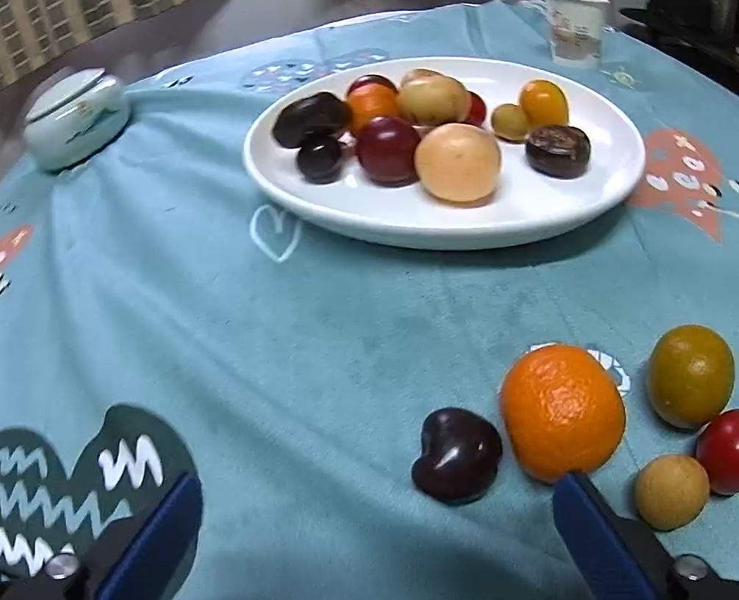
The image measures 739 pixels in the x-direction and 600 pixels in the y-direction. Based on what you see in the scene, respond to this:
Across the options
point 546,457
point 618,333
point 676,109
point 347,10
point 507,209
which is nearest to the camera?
point 546,457

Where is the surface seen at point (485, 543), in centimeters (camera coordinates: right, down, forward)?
(3.8, 7.9, 12.9)

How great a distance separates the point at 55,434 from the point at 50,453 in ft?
0.04

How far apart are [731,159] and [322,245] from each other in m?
0.33

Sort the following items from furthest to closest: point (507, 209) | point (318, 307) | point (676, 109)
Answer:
point (676, 109) > point (507, 209) > point (318, 307)

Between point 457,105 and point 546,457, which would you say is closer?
point 546,457

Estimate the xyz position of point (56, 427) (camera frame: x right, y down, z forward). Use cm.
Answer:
(-15.8, 5.9, 18.0)

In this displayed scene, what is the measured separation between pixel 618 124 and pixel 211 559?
33.4cm

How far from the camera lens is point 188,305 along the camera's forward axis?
0.738ft

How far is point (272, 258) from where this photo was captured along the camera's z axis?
242 mm

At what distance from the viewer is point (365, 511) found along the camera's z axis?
0.467 ft

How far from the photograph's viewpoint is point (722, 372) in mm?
127

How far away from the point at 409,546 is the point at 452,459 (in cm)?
3.3

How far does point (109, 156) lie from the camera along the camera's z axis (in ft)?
1.31

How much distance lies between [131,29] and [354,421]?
1.14 metres

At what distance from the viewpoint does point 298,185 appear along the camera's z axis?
0.27 metres

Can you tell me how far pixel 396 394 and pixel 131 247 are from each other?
20.7cm

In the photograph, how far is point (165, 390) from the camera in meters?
0.19

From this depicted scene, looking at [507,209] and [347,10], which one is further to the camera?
[347,10]

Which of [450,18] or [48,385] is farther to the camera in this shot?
[450,18]

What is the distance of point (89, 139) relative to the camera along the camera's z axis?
0.41 metres

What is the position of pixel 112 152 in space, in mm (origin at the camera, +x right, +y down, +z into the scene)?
(-268, -162, 404)

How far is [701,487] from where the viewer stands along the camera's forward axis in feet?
0.36
